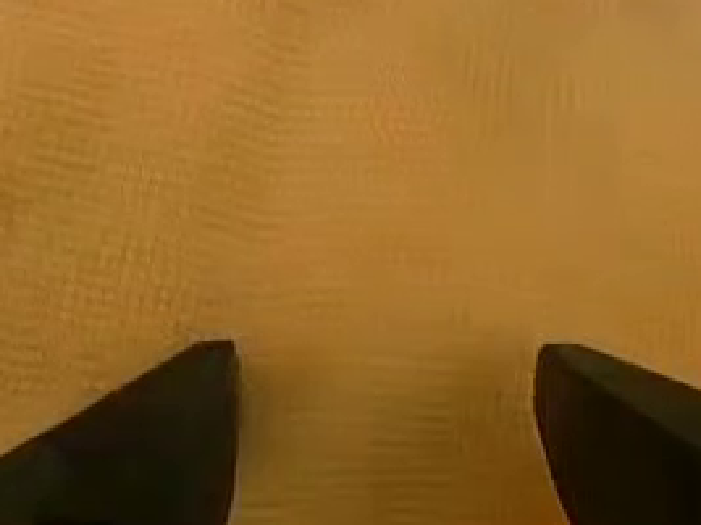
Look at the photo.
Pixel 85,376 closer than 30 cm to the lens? yes
